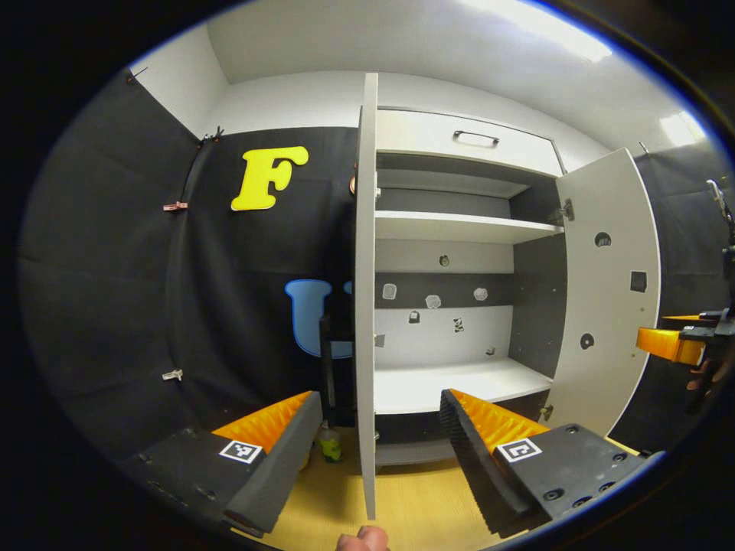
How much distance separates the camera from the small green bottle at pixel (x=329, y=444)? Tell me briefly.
Roughly 56.3 centimetres from the viewpoint.
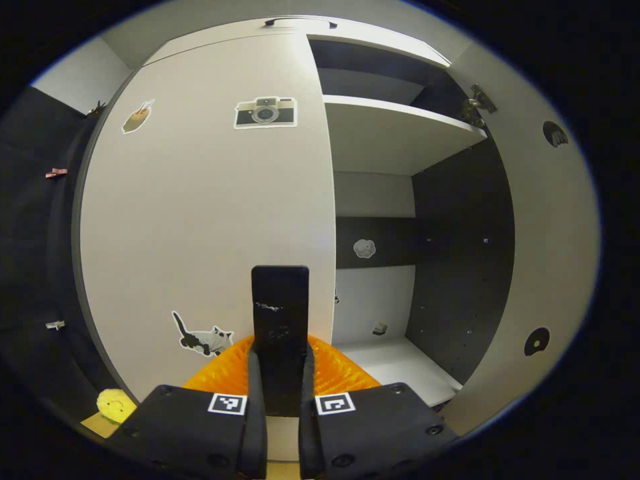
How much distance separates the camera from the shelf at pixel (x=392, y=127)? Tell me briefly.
Roughly 23.8 centimetres from the viewpoint.
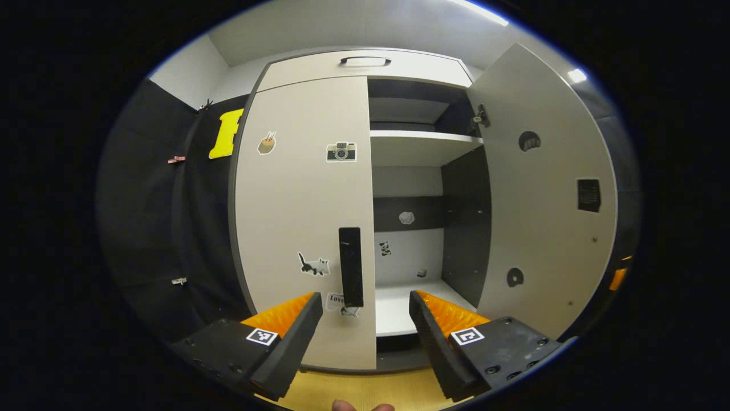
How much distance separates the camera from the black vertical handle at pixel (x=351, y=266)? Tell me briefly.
Roughly 24.7 centimetres from the viewpoint.
